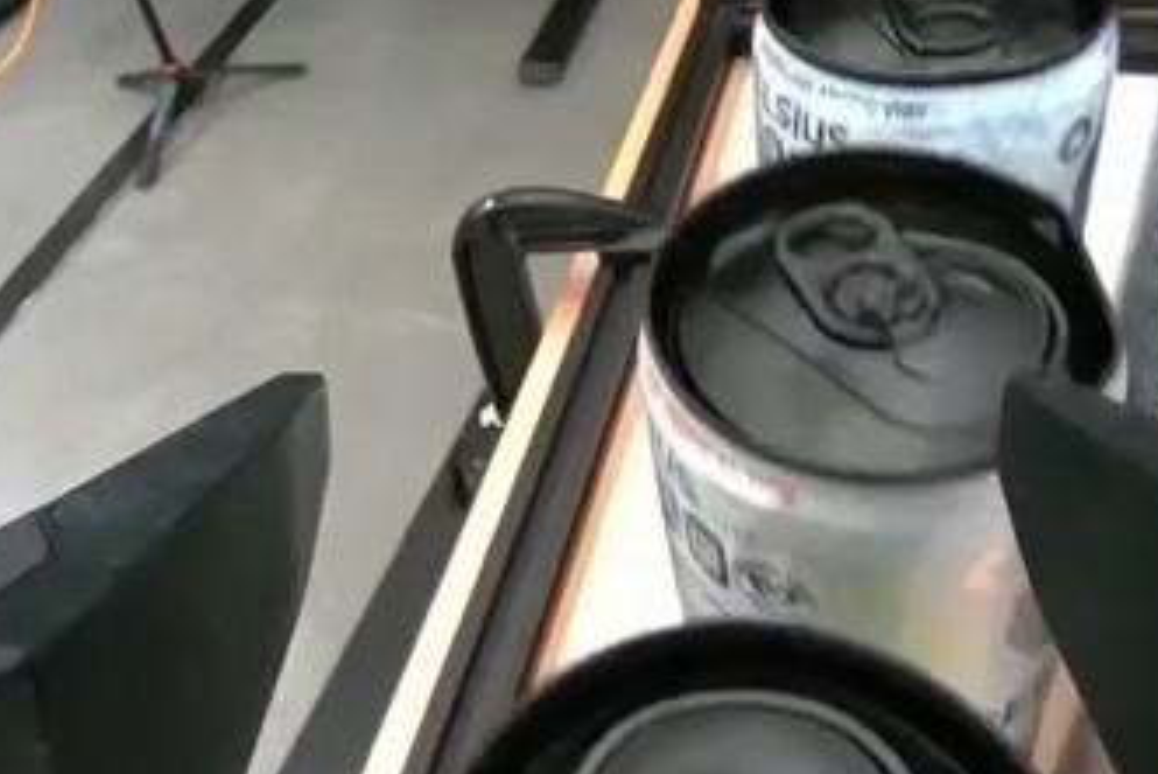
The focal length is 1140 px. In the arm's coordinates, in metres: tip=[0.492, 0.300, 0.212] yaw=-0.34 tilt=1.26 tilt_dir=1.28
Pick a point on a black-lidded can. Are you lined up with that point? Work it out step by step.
Black-lidded can: at (736, 730)
Spot straight below the gripper: (665, 496)
Error right in the picture: about 0.005 m
Error up in the picture: about -0.025 m
Picture right, in the arm's axes = (cos(yaw), sin(yaw)) = (cos(-0.34), sin(-0.34)) = (0.943, -0.333)
Picture up, in the arm's axes = (-sin(yaw), cos(yaw)) = (0.333, 0.943)
Move = error right * picture right + error up * picture up = 0.005 * (0.943, -0.333) + (-0.025) * (0.333, 0.943) = (-0.004, -0.025) m
Target = tip + move = (0.492, 0.300) + (-0.004, -0.025) = (0.488, 0.275) m
Length of the move = sqrt((-0.004)^2 + (-0.025)^2) = 0.025 m
Lined up (within 0.02 m)? 0.025 >= 0.02, so no
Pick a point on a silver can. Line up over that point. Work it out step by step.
Silver can: at (876, 281)
Spot straight below the gripper: (665, 496)
Error right in the picture: about 0.028 m
Error up in the picture: about 0.027 m
Picture right, in the arm's axes = (cos(yaw), sin(yaw)) = (cos(-0.34), sin(-0.34)) = (0.943, -0.333)
Picture up, in the arm's axes = (-sin(yaw), cos(yaw)) = (0.333, 0.943)
Move = error right * picture right + error up * picture up = 0.028 * (0.943, -0.333) + 0.027 * (0.333, 0.943) = (0.035, 0.016) m
Target = tip + move = (0.492, 0.300) + (0.035, 0.016) = (0.527, 0.316) m
Length of the move = sqrt(0.035^2 + 0.016^2) = 0.038 m
Lined up before the move (within 0.02 m)? 0.038 >= 0.02, so no
